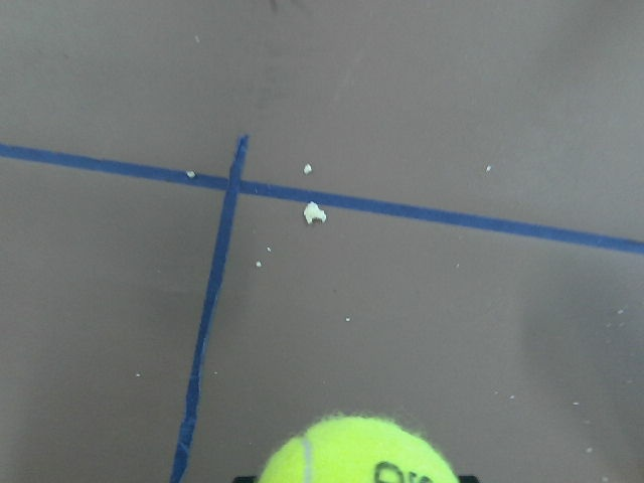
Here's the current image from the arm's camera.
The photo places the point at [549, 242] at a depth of 343 mm.
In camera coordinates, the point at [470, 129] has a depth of 358 mm.
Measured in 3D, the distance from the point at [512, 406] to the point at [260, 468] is 174 mm.
